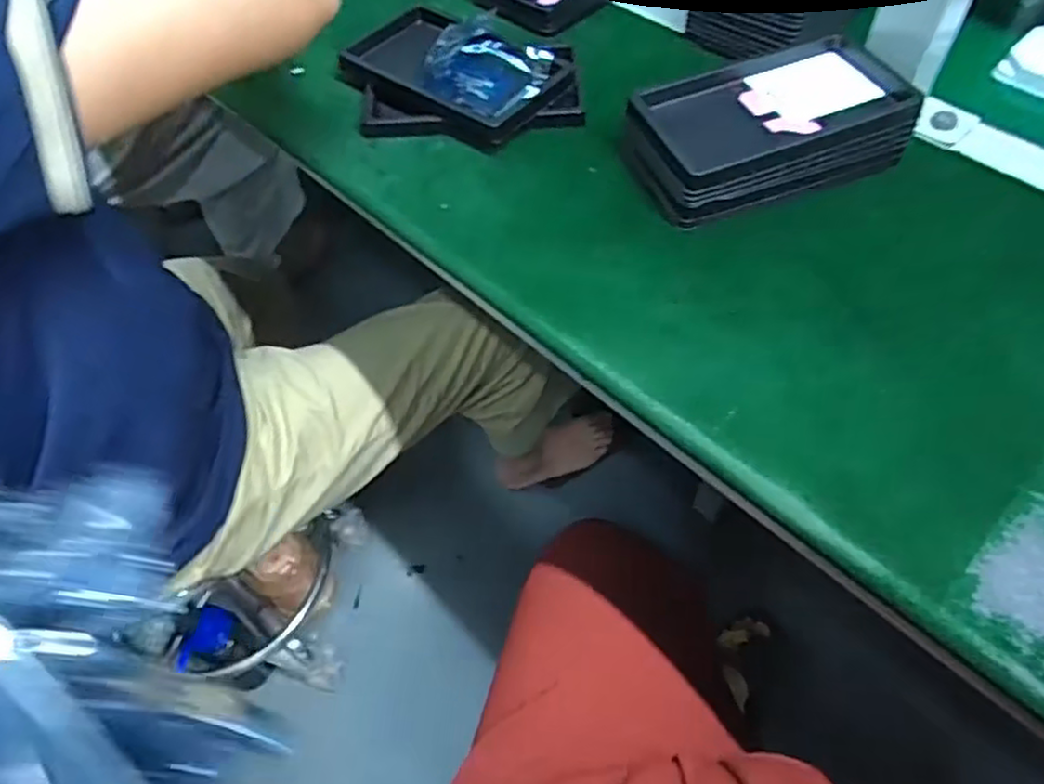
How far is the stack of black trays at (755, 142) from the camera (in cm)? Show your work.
Edge pixels: (635, 175), (922, 93)
True size: about 19.4 cm
Size in pixels = sqrt((922 - 635)^2 + (175 - 93)^2) = 298 px
Focal length: about 700 px
Depth = focal length * true size / size in pixels = 700 * 19.4 / 298 = 45.6 cm
